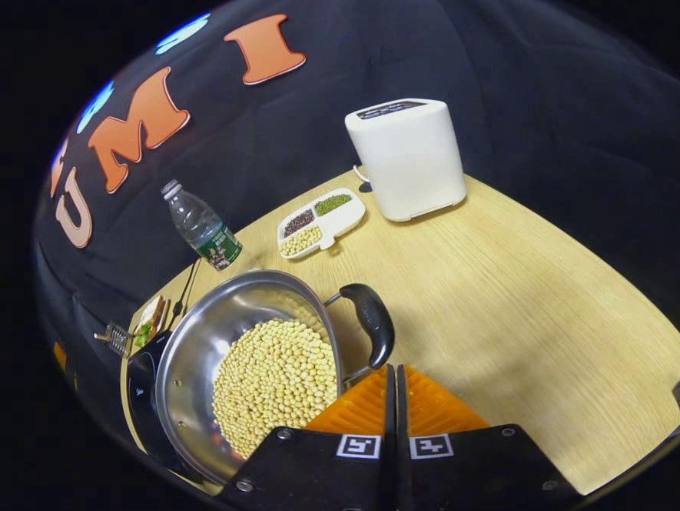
- The surface at x=210, y=348 vs the surface at x=281, y=252: is the first one farther from the camera? Answer yes or no.
- No.
- Camera-to-surface at x=560, y=292 range?
- About 14.3 centimetres.
- Judging from the image, how far is the surface at x=373, y=124 from the surface at x=438, y=272?
- I'd say 18.5 centimetres.
